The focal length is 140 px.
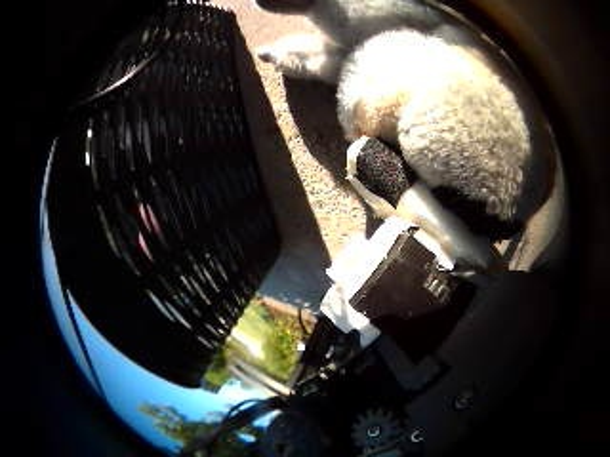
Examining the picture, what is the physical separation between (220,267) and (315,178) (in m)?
0.09

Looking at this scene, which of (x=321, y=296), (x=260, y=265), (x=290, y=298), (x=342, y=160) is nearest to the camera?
(x=342, y=160)

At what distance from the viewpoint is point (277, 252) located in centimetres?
14.2

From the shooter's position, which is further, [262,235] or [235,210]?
[262,235]

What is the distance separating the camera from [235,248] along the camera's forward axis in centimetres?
9.2

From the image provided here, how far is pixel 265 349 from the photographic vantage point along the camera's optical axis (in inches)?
62.41

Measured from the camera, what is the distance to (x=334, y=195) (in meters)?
0.10

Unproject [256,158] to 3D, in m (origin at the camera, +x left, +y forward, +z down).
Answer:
(0.039, 0.108, -0.054)

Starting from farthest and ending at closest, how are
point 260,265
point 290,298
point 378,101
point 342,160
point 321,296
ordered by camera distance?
point 290,298 > point 321,296 > point 260,265 > point 342,160 > point 378,101

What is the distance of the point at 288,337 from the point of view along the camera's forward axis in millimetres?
1653

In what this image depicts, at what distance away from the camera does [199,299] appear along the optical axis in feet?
0.21

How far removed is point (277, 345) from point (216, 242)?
7.414ft

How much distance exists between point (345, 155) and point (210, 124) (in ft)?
0.28

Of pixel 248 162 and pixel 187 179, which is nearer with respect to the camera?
pixel 187 179

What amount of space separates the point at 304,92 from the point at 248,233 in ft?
0.34

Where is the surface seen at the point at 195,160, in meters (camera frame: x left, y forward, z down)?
(0.059, 0.062, -0.035)

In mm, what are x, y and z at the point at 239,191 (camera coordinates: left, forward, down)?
(45, 94, -24)

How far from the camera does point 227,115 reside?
76 millimetres

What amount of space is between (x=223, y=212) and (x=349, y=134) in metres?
0.09

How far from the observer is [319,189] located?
4.11 inches

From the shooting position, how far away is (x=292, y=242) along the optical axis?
148 mm

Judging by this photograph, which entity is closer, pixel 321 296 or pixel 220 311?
pixel 220 311

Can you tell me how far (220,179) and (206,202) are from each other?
0.02m
